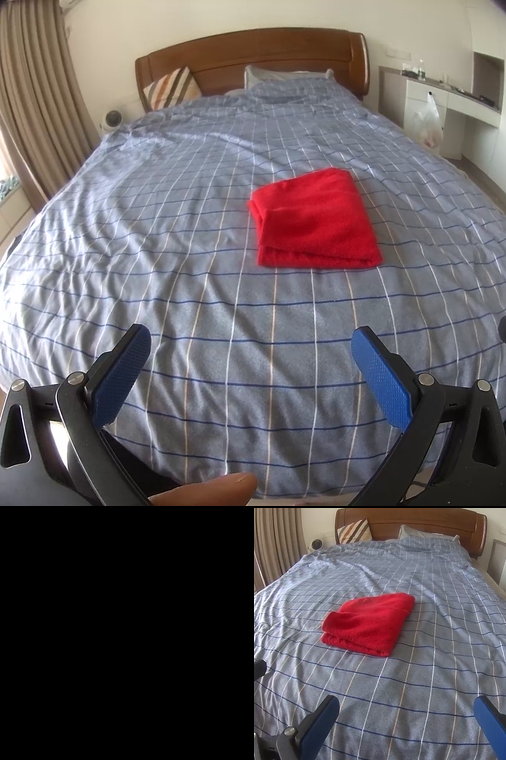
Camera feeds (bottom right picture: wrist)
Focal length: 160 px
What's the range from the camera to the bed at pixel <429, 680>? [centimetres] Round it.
It's 28 cm away.

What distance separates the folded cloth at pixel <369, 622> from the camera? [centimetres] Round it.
Roughly 37 cm.

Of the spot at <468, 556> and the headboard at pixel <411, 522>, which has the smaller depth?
The spot at <468, 556> is nearer the lens.

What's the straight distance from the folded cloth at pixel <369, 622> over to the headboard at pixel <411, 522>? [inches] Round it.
My estimate is 66 in.

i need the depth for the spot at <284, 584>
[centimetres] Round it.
Its depth is about 82 cm.

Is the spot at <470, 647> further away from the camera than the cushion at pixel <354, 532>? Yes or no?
no

